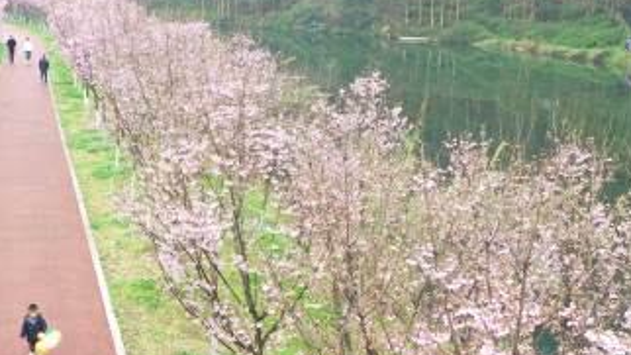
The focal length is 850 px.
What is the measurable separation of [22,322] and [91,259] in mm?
3847

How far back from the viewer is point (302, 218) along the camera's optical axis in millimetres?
11413

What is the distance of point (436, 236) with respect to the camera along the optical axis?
1187 centimetres

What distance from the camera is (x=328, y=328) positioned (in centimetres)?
1555

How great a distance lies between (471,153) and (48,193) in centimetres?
1153

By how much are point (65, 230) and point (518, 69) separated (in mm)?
42359

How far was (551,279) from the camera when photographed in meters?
11.2

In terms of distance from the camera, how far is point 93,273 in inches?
695

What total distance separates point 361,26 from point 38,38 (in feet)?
97.7

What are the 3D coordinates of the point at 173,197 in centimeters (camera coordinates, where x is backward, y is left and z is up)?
(-1309, 221, -31)

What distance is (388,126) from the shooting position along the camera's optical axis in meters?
23.7

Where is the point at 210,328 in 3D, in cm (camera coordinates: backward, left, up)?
(-1202, 150, -215)

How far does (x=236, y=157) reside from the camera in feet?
39.7

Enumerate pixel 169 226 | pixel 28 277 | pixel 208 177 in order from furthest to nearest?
pixel 28 277
pixel 208 177
pixel 169 226

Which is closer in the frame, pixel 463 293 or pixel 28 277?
pixel 463 293

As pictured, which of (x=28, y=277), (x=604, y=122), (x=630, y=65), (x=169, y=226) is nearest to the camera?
(x=169, y=226)

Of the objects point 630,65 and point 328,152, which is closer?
point 328,152

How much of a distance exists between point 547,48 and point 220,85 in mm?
51577

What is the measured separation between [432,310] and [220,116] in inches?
197

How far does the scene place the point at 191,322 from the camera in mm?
15959

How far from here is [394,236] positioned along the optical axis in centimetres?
1210

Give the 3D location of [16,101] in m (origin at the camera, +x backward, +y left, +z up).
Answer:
(-37.75, 13.78, 3.56)

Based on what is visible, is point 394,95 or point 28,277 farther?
point 394,95
